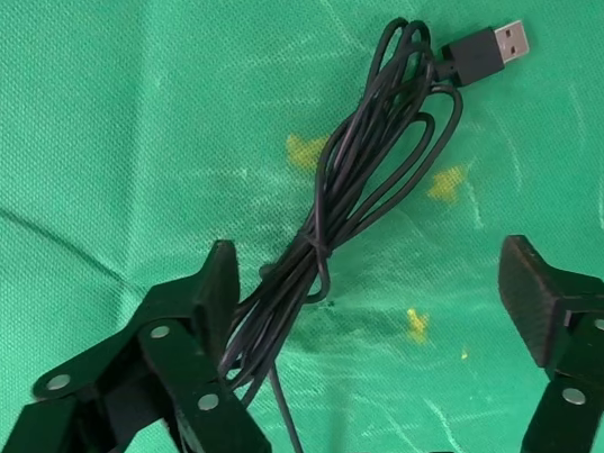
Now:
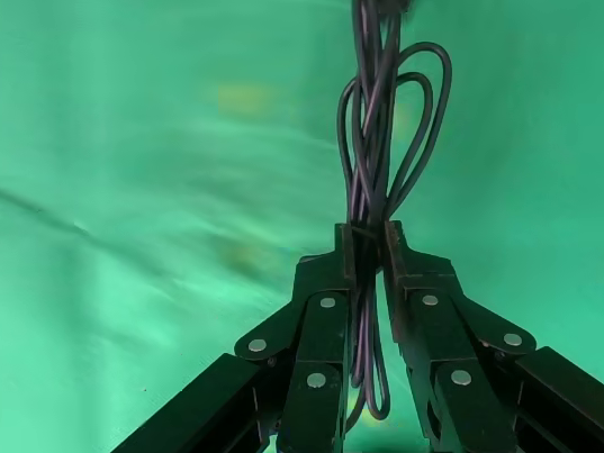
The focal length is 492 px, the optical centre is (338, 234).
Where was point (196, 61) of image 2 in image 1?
[255, 105]
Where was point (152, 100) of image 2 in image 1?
[204, 142]
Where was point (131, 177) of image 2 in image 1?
[171, 219]
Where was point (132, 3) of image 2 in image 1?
[195, 40]
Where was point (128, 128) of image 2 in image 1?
[175, 169]
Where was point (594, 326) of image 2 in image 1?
out of view
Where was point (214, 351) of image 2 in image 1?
hidden
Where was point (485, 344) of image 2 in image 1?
on the gripper
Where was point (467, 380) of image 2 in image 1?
on the gripper
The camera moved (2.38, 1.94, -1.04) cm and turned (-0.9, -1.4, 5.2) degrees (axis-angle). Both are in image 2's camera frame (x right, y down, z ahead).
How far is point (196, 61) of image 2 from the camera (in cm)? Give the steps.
Match in image 1: (255, 105)
Lens distortion: small
Without the rotation = (255, 105) rotated by (0.9, 1.4, -5.2) degrees = (255, 105)
Disparity in x = 255 − 196 = 59 px
Pixels from centre = 255 − 338 = -83 px
Depth = (focal length × move right − pixels from centre × move ahead) ÷ disparity = (492 × 2.38 − (-83) × (-1.04)) ÷ 59 = (1170.96 − 86.32) ÷ 59 = 1084.64 ÷ 59 = 18.4 cm
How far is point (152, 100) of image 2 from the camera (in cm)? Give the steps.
Match in image 1: (204, 142)
Lens distortion: small
Without the rotation = (204, 142) rotated by (0.9, 1.4, -5.2) degrees = (208, 147)
Disparity in x = 208 − 152 = 56 px
Pixels from centre = 208 − 338 = -130 px
Depth = (focal length × move right − pixels from centre × move ahead) ÷ disparity = (492 × 2.38 − (-130) × (-1.04)) ÷ 56 = (1170.96 − 135.2) ÷ 56 = 1035.76 ÷ 56 = 18.5 cm
